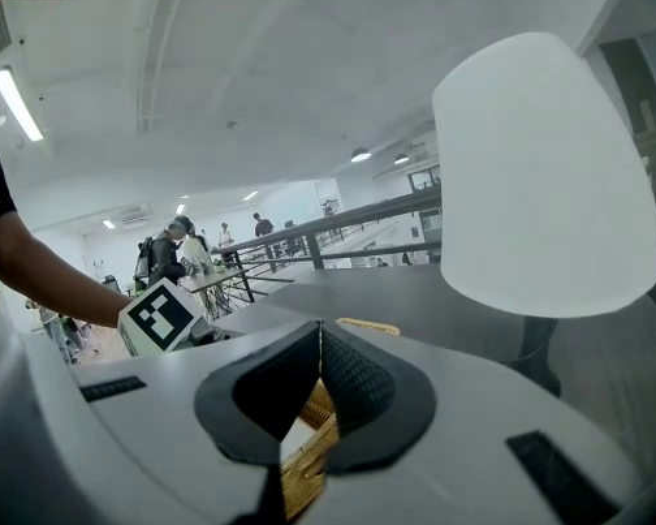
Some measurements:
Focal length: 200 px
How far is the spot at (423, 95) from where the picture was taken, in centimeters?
Depth: 351.0 centimeters.

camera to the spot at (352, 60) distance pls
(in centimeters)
Roughly 227.7 centimeters from the viewpoint.

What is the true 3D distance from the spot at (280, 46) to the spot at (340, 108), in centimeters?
About 212.6 centimeters, straight-line.

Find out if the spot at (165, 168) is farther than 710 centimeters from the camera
No

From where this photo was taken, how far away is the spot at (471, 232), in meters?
0.126 meters, roughly.

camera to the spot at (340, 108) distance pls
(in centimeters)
Depth: 356.3 centimeters.

